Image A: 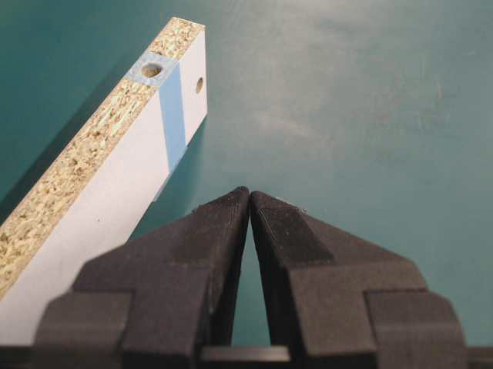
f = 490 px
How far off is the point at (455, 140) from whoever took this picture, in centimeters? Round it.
25 centimetres

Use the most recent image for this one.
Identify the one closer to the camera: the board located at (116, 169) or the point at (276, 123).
the board located at (116, 169)

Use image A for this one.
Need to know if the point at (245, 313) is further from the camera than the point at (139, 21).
no

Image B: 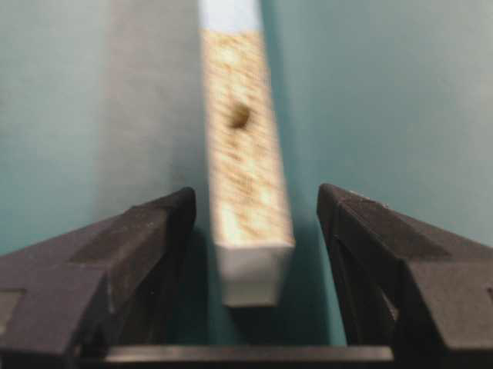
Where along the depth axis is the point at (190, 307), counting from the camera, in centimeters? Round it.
18 centimetres

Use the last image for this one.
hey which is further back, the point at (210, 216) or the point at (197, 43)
the point at (197, 43)

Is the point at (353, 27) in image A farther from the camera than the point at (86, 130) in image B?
yes

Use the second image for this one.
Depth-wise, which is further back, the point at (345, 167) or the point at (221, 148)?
the point at (345, 167)

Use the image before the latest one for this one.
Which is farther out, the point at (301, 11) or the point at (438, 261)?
the point at (301, 11)

